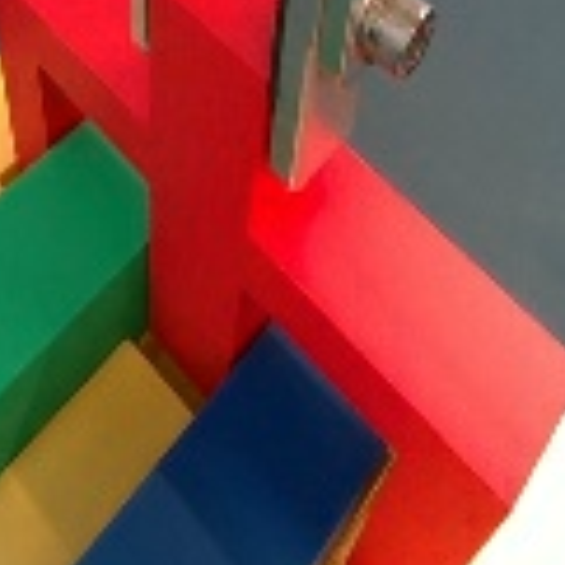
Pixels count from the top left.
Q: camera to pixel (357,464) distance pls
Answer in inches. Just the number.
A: 6.9
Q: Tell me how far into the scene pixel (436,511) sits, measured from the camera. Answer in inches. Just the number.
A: 6.0
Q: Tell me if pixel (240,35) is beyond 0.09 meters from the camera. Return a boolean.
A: True
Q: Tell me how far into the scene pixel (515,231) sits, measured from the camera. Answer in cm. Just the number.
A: 33.6
